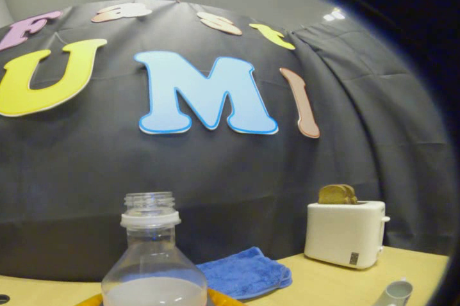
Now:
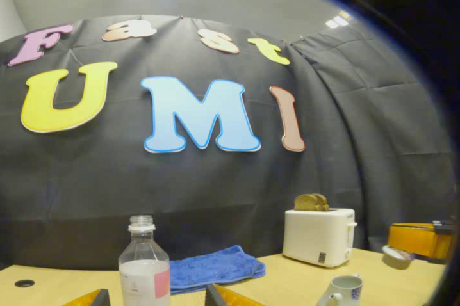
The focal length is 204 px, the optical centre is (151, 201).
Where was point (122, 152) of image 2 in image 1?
[112, 135]
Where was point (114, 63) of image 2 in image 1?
[103, 40]
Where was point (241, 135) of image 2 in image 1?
[255, 115]
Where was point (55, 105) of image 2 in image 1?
[32, 86]
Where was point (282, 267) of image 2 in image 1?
[309, 272]
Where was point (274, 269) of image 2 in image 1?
[300, 274]
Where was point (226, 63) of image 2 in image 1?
[230, 43]
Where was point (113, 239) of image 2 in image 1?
[106, 243]
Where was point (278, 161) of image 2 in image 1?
[294, 148]
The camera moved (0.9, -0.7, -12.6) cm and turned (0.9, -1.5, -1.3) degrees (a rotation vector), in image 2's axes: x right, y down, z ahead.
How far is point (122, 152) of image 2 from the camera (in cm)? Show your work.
Same point in image 1: (112, 135)
Lens distortion: too large to triangulate
Depth ≈ 56.4 cm
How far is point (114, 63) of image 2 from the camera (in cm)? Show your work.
Same point in image 1: (103, 40)
Lens distortion: too large to triangulate
Depth ≈ 57.5 cm
